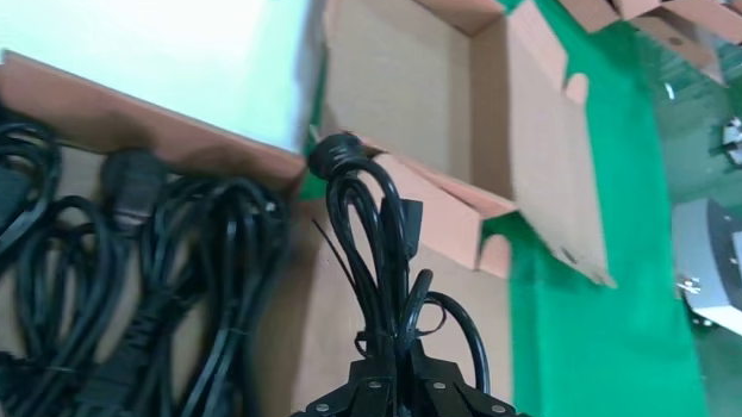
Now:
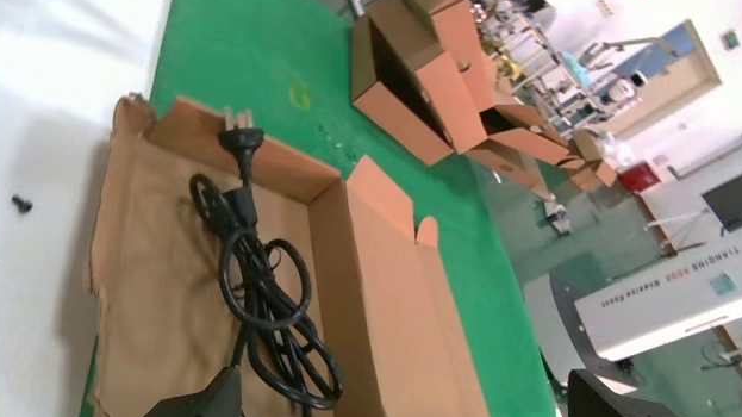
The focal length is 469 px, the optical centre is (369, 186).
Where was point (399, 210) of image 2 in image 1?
[553, 59]
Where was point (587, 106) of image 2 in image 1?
out of view
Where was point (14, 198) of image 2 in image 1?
out of view
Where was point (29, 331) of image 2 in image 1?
[280, 71]
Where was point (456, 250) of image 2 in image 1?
[602, 114]
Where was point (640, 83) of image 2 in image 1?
out of view
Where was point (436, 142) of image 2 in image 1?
[602, 6]
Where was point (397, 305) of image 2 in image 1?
[537, 130]
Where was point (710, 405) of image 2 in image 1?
out of view
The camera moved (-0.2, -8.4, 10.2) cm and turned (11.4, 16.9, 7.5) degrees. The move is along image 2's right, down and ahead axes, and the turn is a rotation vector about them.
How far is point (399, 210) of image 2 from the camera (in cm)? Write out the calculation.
Same point in image 1: (553, 59)
Lens distortion: small
With the camera's turn undone = (553, 59) rotated by (-11.4, -16.9, -7.5) degrees = (392, 148)
Parallax in y = 148 − 210 = -62 px
Pixels from centre = 148 − 186 = -38 px
Depth = (focal length × move down − pixels from centre × move ahead) ÷ parallax = (469 × (-8.4) − (-38) × 10.2) ÷ (-62) = (-3939.6 − (-387.6)) ÷ (-62) = -3552 ÷ (-62) = 57.3 cm
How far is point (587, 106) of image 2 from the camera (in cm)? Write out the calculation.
Same point in image 1: out of view, so can't triangulate
Estimated depth ≈ 556.7 cm
